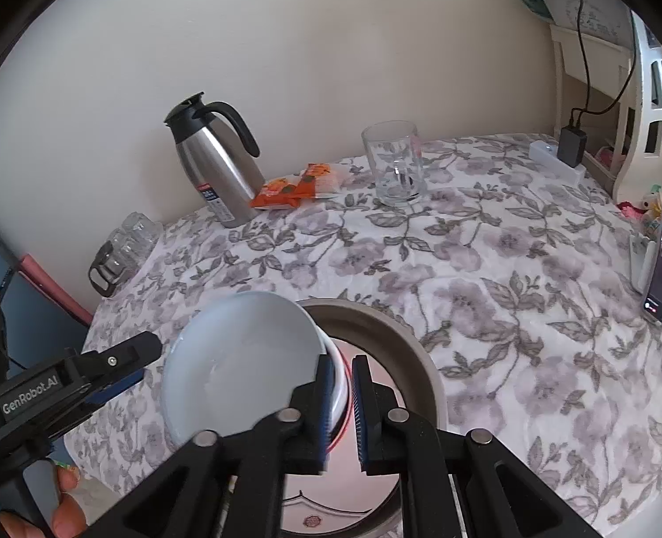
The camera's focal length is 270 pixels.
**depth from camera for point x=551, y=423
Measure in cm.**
16.0 cm.

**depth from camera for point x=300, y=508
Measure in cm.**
16.2 cm.

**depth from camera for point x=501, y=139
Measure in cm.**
44.4 cm.

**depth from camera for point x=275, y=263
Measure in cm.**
41.3 cm.

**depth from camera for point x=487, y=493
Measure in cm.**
3.8 cm.

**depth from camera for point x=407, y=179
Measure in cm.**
36.8 cm.

